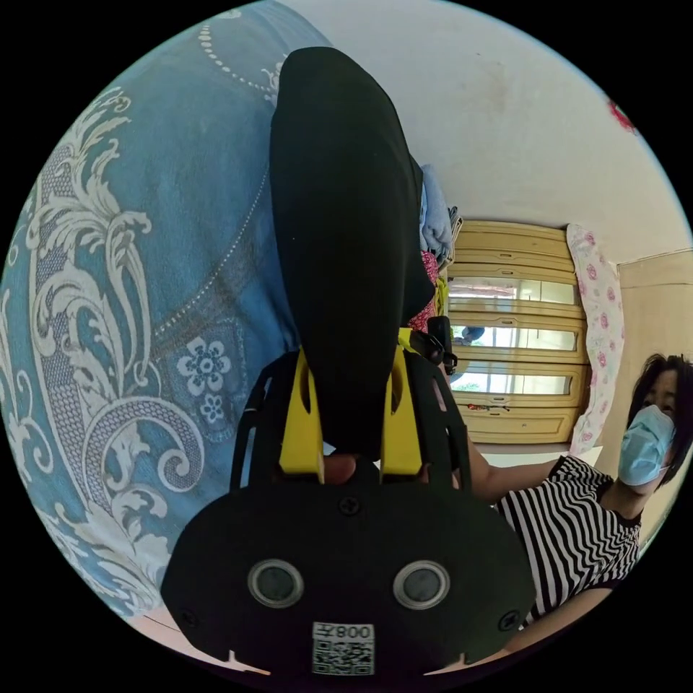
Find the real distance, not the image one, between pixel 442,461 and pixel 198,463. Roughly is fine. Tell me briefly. Around 15 cm, point to point.
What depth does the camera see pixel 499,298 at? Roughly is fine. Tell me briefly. I'd estimate 140 cm.
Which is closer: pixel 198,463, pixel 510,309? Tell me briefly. Pixel 198,463 is nearer the lens.
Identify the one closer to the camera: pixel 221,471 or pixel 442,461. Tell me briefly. Pixel 442,461 is in front.
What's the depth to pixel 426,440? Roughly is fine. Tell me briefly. Approximately 7 cm.
